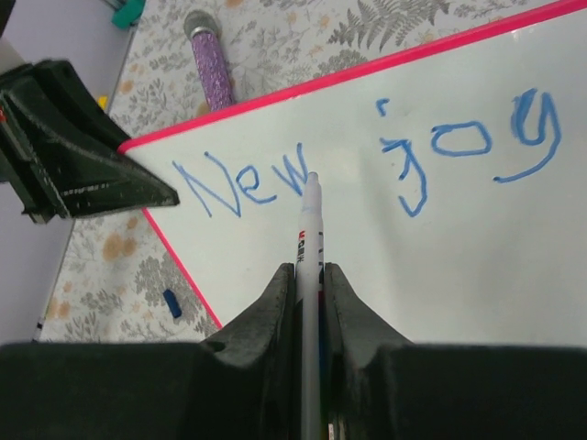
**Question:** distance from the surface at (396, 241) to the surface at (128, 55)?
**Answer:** 27.9 inches.

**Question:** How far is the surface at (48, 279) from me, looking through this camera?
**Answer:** 30.7 inches.

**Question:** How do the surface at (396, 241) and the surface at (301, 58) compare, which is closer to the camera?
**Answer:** The surface at (396, 241).

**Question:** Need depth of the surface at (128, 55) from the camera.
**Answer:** 30.0 inches.

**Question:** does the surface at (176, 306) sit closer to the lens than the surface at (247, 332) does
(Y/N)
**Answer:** N.

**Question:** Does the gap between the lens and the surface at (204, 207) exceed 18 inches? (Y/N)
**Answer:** N.

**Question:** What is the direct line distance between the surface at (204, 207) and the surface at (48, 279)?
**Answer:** 25.2 inches.

